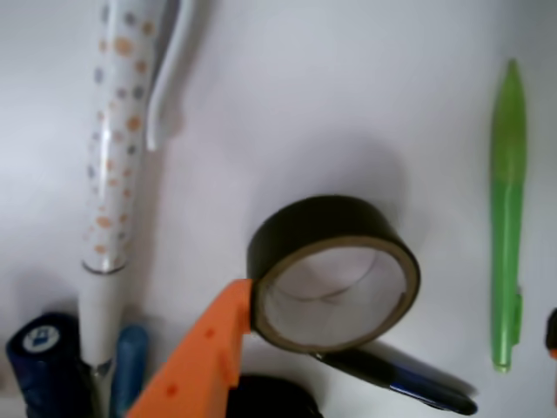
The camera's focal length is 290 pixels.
Query: Which one is more distant from the lens: pixel (320, 249) or pixel (387, 374)?
Result: pixel (387, 374)
Query: Can you estimate how far pixel (75, 138) is from pixel (533, 277)? Use cm.
Result: approximately 15.8 cm
Query: Work out how far pixel (470, 63) is from pixel (320, 249). Use cm.
Result: approximately 5.7 cm
Query: Pixel (470, 63) and pixel (134, 381): which one is nearer to the camera?
Result: pixel (470, 63)
Query: Where along the depth axis is pixel (75, 138), counting from the camera? Use cm.
Result: approximately 6.7 cm
